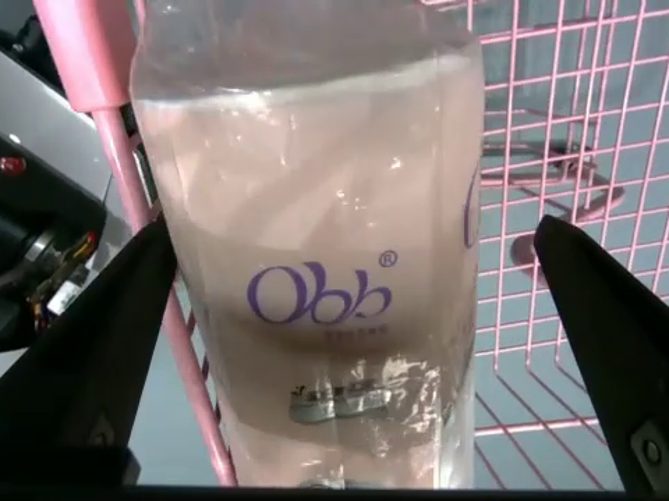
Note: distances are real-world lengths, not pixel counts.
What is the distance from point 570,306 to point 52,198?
24.81 inches

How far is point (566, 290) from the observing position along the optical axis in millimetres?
111

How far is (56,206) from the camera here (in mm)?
580

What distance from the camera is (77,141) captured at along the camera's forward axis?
53.7cm

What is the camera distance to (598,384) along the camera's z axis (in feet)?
0.321

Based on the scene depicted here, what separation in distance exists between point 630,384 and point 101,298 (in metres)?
0.103

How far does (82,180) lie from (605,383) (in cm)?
61.0

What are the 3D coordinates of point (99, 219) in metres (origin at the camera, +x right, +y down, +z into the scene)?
(-0.314, -0.042, 0.596)

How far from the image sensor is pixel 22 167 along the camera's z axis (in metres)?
0.545

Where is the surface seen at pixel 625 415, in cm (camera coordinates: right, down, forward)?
(5.5, 3.2, 8.9)

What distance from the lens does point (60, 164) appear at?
1.802ft

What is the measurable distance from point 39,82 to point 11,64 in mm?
31

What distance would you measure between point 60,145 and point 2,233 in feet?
0.555

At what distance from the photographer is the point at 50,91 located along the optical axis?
506 mm

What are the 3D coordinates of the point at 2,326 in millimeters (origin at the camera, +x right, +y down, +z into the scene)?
(-556, 127, 739)

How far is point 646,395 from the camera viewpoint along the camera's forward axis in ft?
0.271

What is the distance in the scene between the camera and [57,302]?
2.175ft
